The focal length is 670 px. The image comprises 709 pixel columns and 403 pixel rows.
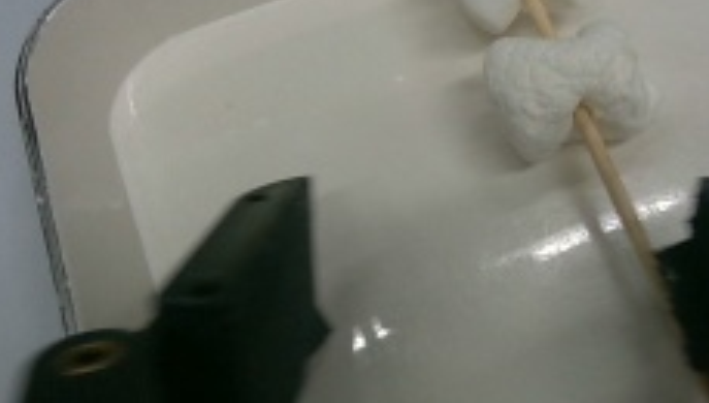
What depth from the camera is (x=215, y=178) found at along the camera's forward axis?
0.128 meters

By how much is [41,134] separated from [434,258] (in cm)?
6.7

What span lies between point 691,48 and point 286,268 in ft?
0.323

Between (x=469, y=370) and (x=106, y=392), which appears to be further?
(x=469, y=370)

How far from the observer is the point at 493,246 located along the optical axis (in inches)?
4.46

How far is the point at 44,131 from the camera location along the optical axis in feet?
0.383

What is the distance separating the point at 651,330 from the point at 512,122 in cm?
4.1

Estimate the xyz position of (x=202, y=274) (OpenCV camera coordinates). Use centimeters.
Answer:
(-1.5, 0.7, 7.0)

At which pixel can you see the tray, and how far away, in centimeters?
[69,144], 12.1 centimeters

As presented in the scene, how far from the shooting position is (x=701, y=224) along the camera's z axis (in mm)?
82

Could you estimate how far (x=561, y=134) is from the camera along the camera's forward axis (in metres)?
0.114

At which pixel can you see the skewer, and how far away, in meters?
(633, 218), 0.108 meters

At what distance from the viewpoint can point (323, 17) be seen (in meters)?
0.145

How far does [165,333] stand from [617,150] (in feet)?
0.288

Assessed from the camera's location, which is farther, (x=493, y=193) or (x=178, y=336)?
(x=493, y=193)

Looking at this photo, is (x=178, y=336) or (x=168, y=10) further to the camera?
(x=168, y=10)

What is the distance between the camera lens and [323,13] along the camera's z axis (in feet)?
0.478

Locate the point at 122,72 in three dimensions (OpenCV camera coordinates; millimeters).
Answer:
(-45, -25, 140)

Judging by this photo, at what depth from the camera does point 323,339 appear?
0.108m
